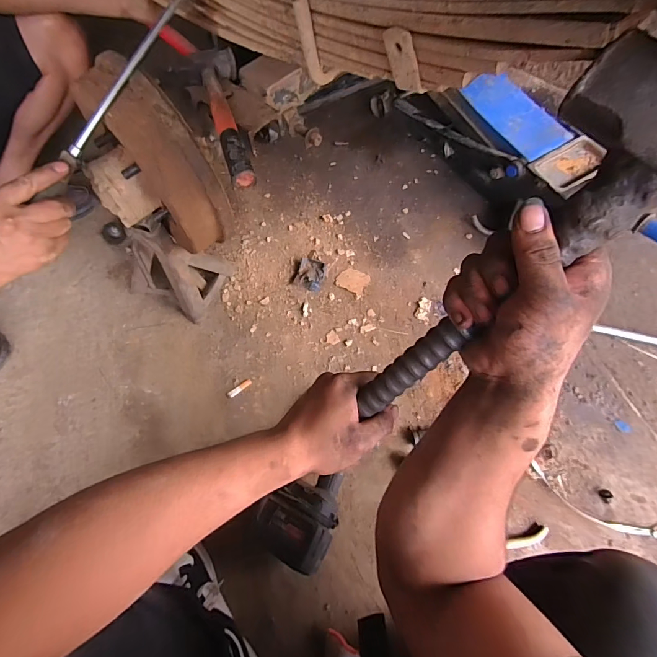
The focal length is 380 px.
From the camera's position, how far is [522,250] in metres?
0.231

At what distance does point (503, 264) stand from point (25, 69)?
0.874m

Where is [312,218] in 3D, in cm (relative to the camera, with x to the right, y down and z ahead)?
(-4.5, -27.6, 91.5)

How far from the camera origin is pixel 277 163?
96.6cm

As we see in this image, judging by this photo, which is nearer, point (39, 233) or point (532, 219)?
point (532, 219)

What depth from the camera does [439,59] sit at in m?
0.270

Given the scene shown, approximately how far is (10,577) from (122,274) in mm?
745

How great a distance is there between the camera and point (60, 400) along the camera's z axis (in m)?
0.721

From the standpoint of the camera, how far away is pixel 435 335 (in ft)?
0.957

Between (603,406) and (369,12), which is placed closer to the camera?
(369,12)

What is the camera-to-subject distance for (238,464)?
300 millimetres

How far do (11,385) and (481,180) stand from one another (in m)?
1.125

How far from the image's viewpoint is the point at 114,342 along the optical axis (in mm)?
771

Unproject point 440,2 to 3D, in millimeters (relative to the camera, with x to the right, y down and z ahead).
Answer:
(73, -215, 239)

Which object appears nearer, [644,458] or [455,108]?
[644,458]

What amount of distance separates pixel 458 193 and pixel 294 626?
0.942 metres

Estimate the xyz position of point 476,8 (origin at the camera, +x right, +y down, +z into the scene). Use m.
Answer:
(0.090, -0.198, 0.228)

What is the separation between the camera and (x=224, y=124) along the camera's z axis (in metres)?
0.485

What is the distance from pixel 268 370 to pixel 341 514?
28.7cm

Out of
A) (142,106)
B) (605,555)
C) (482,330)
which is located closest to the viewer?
(482,330)

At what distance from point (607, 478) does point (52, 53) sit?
1.251 m

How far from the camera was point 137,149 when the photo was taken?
44.0 centimetres

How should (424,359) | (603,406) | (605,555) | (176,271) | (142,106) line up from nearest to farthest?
(424,359) < (605,555) < (142,106) < (176,271) < (603,406)
